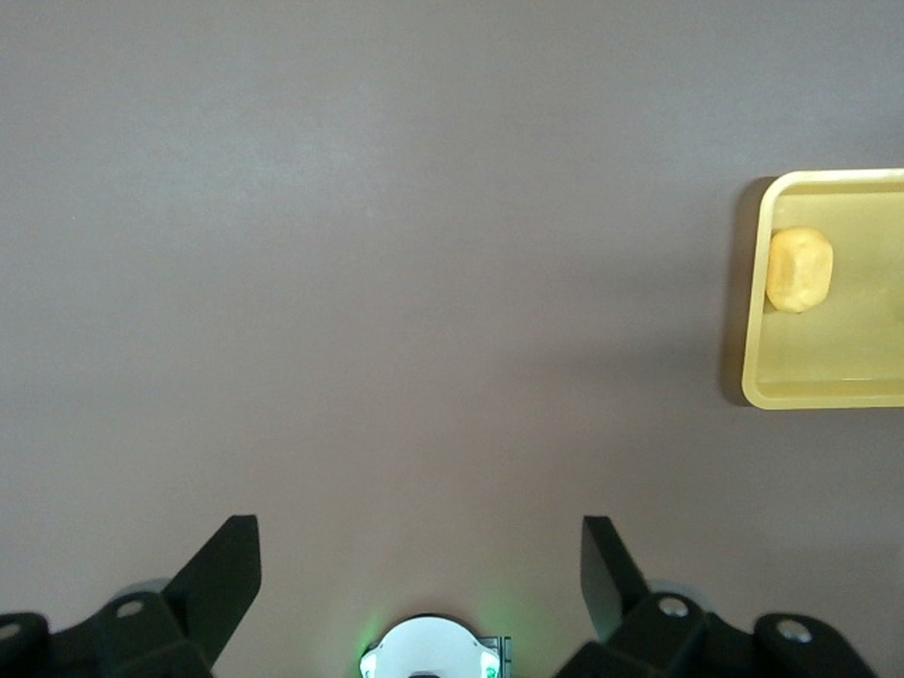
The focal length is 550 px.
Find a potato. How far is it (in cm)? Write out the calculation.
Location: (800, 270)
Opposite edges: (796, 313), (802, 228)
Span in the image = √((802 − 796)² + (313 − 228)²) = 85 px
Physical span ≈ 9.1 cm
Depth = focal length × physical span / span in the image = 550 × 9.1 / 85 = 58.9 cm
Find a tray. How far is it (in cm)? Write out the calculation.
Location: (749, 353)
Opposite edges: (822, 171), (822, 408)
Span in the image = 408 − 171 = 237 px
Physical span ≈ 26.4 cm
Depth = focal length × physical span / span in the image = 550 × 26.4 / 237 = 61.3 cm
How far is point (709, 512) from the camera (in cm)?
67.7
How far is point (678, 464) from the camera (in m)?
0.664
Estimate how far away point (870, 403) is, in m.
0.622
